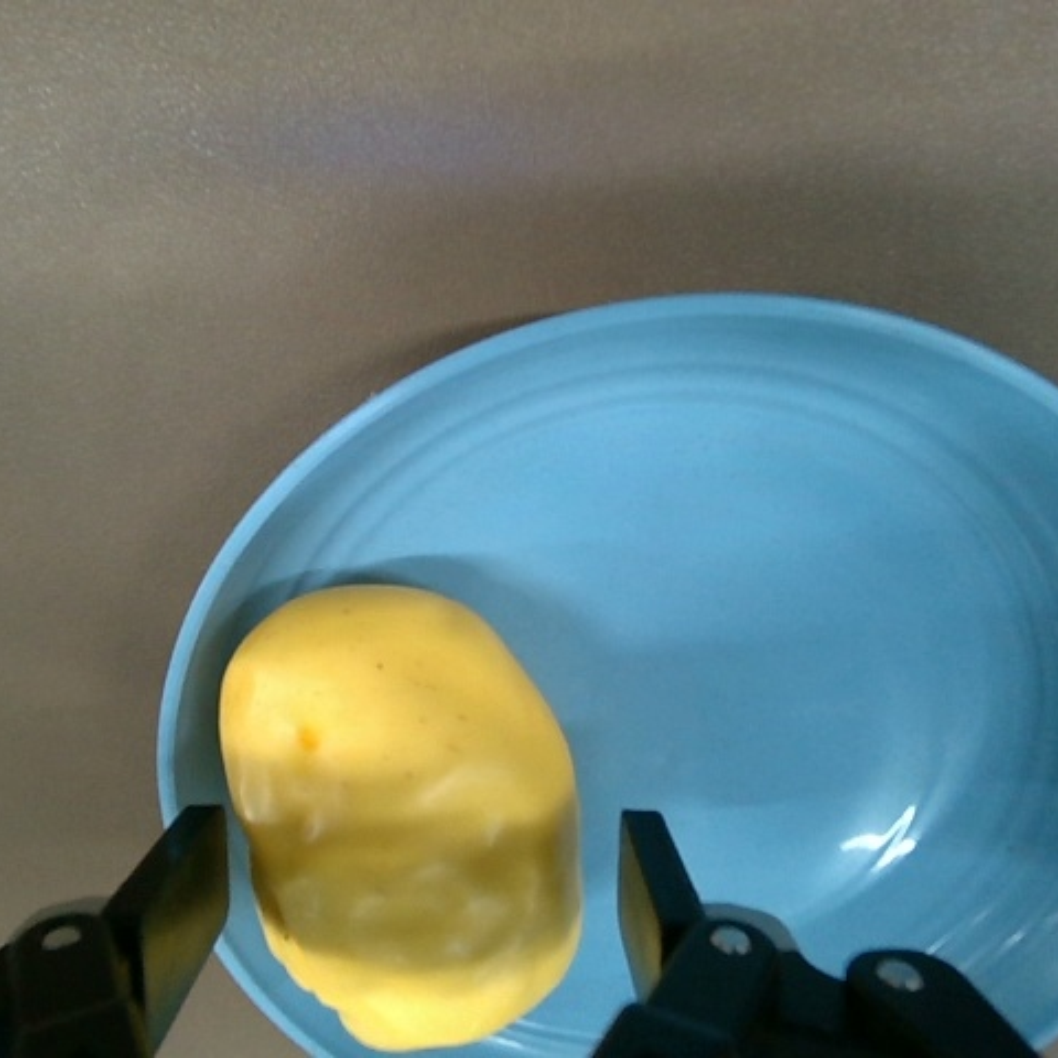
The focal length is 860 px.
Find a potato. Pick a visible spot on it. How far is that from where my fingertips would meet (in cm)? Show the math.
Where the fingertips would meet: pixel (429, 843), depth: about 16.4 cm
Potato: pixel (404, 818), depth: about 13.0 cm
Ahead = object depth - fingertip depth = 13.0 - 16.4 = -3.4 cm
Right of the fingertips: about -0.2 cm
Down from the fingertips: about -1.6 cm
Straight-line distance = sqrt(ahead^2 + right^2 + down^2) = sqrt((-3.4)^2 + (-0.2)^2 + (-1.6)^2) = 3.8 cm
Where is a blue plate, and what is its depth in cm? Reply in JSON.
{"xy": [768, 596], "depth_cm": 16.4}
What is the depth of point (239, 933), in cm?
17.5
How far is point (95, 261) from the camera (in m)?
0.151
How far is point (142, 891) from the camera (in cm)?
12.4
